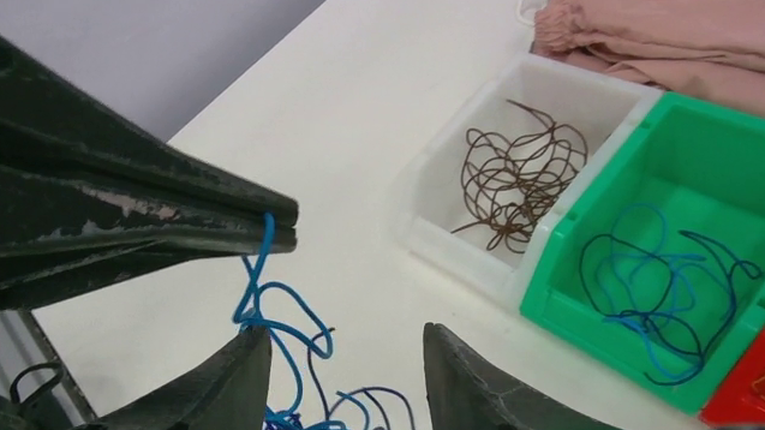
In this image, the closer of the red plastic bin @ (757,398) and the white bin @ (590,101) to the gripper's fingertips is the red plastic bin.
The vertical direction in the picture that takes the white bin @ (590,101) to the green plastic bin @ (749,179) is down.
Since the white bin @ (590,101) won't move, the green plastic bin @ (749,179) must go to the left in the image to meet it.
